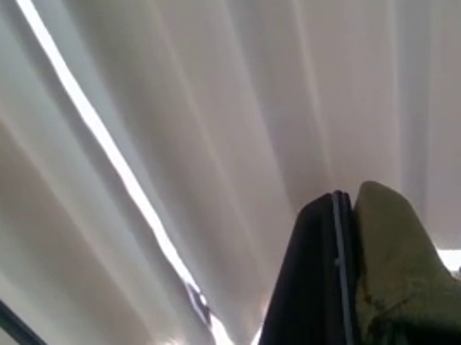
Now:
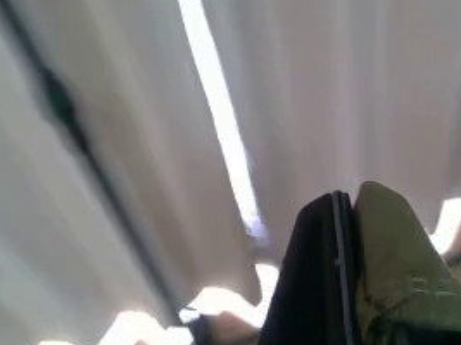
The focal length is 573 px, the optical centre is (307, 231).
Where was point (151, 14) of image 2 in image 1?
[20, 70]
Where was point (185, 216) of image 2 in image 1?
[117, 276]
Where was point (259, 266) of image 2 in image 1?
[207, 327]
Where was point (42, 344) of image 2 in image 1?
out of view
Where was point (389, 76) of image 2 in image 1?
[323, 127]
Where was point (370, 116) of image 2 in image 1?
[308, 170]
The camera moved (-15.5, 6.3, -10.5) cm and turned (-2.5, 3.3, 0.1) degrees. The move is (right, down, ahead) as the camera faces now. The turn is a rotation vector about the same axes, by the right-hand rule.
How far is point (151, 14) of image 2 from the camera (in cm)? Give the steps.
Same point in image 1: (20, 70)
Lens distortion: small
With the camera's turn undone = (20, 70) rotated by (2.5, -3.3, -0.1) degrees = (-27, 38)
Disparity in x = -27 − 151 = -178 px
Pixels from centre = -27 − 307 = -334 px
Depth = (focal length × move right − pixels from centre × move ahead) / disparity = (573 × (-15.5) − (-334) × (-10.5)) / (-178) = (-8881.5 − 3507) / (-178) = -12388.5 / (-178) = 69.6 cm
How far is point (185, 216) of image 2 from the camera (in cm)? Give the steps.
Same point in image 1: (117, 276)
Lens distortion: small
With the camera's turn undone = (117, 276) rotated by (2.5, -3.3, -0.1) degrees = (80, 252)
Disparity in x = 80 − 185 = -105 px
Pixels from centre = 80 − 307 = -227 px
Depth = (focal length × move right − pixels from centre × move ahead) / disparity = (573 × (-15.5) − (-227) × (-10.5)) / (-105) = (-8881.5 − 2383.5) / (-105) = -11265 / (-105) = 107.3 cm
